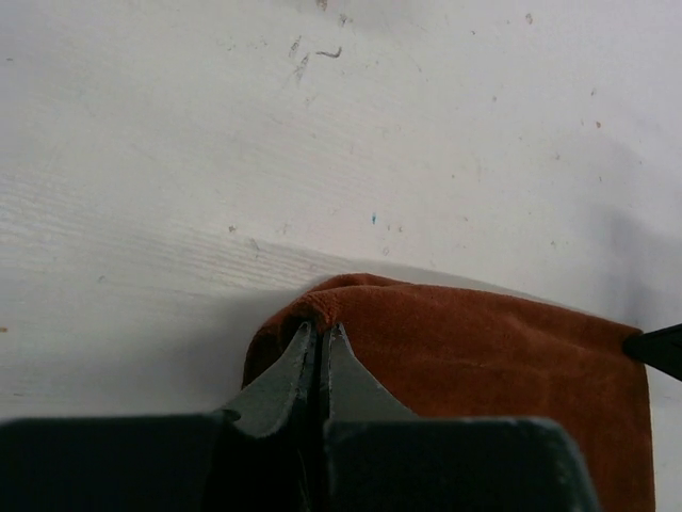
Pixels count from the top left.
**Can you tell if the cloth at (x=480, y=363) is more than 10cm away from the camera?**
yes

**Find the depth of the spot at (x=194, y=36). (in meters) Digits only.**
0.184

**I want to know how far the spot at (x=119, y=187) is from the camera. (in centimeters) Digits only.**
16.5

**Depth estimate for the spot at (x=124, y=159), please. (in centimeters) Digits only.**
16.7

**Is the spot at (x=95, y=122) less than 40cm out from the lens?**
yes

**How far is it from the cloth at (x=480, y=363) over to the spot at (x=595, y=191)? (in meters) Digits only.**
0.200

